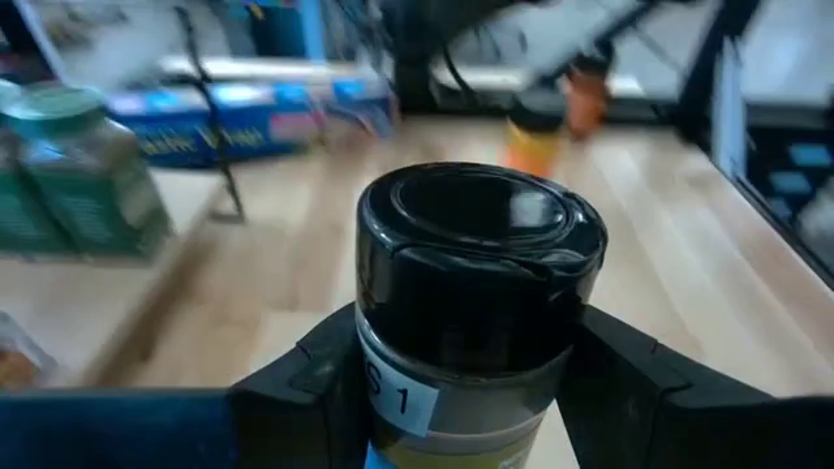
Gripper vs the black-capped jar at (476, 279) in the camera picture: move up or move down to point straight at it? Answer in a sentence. The answer is up.
